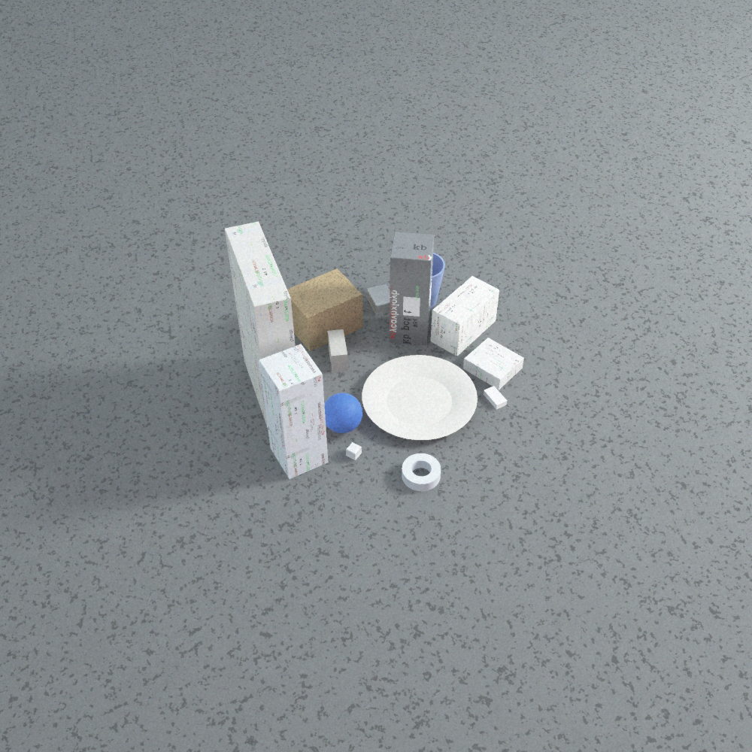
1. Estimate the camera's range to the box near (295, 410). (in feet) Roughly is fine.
About 5 feet
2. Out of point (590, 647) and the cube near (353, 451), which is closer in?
Point (590, 647)
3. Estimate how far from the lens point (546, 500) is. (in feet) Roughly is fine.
About 5 feet
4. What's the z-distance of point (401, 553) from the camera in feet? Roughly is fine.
About 5 feet
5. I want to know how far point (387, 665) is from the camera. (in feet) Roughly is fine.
About 4 feet
